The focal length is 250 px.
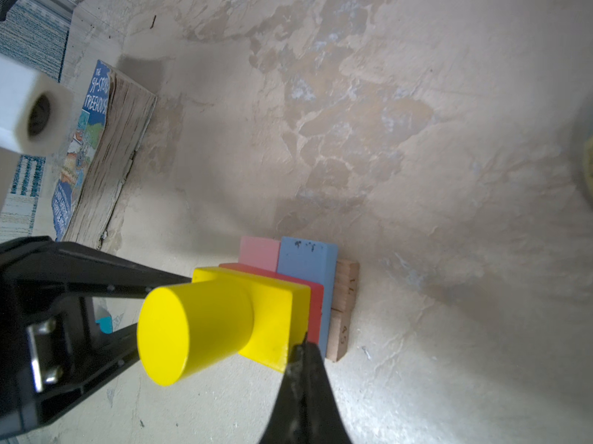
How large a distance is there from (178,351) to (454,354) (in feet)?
0.39

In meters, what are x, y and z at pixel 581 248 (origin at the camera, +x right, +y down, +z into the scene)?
(0.114, 0.010, 0.097)

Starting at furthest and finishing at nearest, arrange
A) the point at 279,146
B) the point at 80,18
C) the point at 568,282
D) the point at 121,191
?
1. the point at 80,18
2. the point at 121,191
3. the point at 279,146
4. the point at 568,282

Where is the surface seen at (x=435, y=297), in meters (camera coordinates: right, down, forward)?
(0.069, 0.035, 0.123)

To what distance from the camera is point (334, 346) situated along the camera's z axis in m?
0.13

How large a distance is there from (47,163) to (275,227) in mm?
548

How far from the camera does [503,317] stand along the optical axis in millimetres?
108

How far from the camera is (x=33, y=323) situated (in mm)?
104

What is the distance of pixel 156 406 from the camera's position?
232 millimetres

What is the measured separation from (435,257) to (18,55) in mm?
783

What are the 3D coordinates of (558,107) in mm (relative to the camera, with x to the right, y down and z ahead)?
(113, -47, 104)

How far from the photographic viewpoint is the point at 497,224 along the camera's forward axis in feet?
0.37

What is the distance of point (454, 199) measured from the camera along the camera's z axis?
0.12m

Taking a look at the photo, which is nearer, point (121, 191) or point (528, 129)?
point (528, 129)

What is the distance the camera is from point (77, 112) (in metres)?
0.42

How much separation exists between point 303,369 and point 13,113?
0.14 m

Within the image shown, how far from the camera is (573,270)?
0.10 m

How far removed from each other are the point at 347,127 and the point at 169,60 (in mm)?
239

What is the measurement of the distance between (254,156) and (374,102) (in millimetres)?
95

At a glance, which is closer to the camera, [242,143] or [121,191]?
[242,143]

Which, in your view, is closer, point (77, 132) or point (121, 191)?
point (121, 191)

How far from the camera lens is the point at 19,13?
0.50 m

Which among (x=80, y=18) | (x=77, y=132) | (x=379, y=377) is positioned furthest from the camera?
(x=80, y=18)
